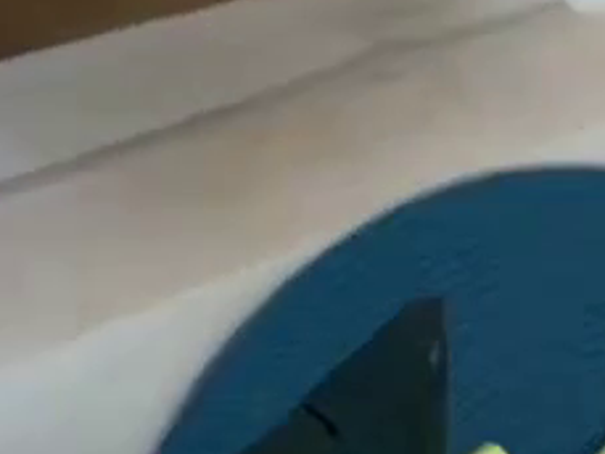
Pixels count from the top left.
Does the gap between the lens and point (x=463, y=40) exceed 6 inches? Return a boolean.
true
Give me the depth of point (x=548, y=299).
11.0 inches
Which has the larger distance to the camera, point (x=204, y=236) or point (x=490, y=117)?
point (x=490, y=117)
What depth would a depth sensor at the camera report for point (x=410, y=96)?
12.0 inches
